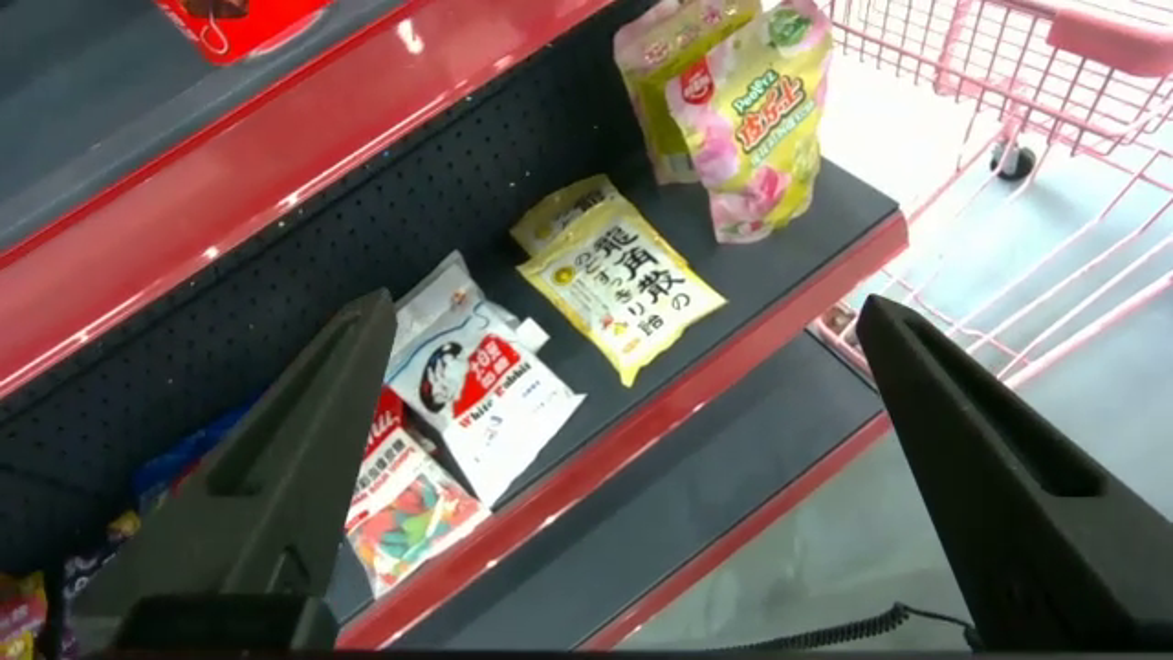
**Question:** In the camera's frame, with x right, y down, z forward, what is the (x, y, z) position of the pink-and-green pouch in cm?
**Answer:** (15.8, -21.3, 54.4)

